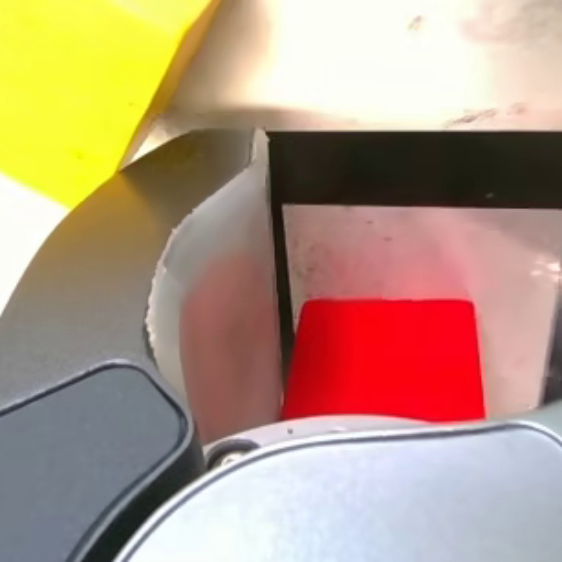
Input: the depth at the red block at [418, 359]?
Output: About 15.3 centimetres.
